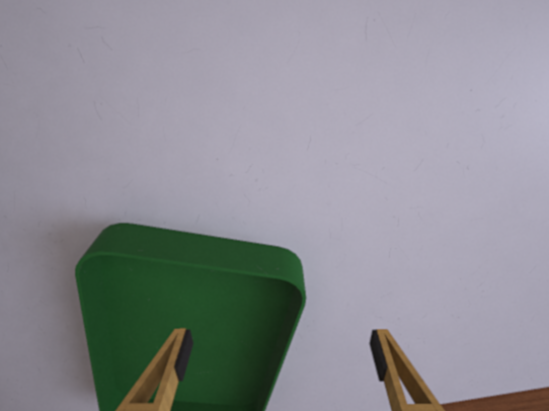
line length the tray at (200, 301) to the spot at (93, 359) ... 10.3 cm.
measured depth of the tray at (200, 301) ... 28.2 cm.
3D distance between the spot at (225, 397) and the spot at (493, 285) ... 31.2 cm.
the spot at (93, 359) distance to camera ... 27.4 cm.
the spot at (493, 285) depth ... 28.0 cm.
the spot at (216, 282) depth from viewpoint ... 27.1 cm.
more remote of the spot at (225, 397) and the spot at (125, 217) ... The spot at (225, 397).
